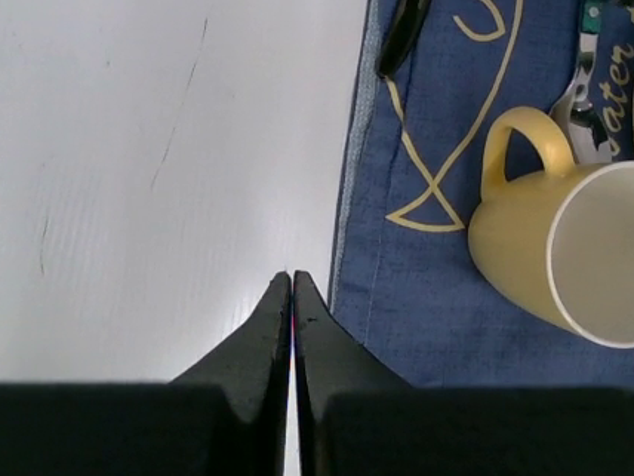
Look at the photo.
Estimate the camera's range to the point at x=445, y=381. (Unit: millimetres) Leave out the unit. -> 337
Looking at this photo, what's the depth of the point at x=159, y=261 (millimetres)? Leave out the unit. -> 316
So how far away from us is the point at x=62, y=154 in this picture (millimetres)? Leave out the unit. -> 303
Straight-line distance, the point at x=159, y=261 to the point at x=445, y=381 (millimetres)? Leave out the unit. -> 176
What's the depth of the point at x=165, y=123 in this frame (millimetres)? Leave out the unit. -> 311
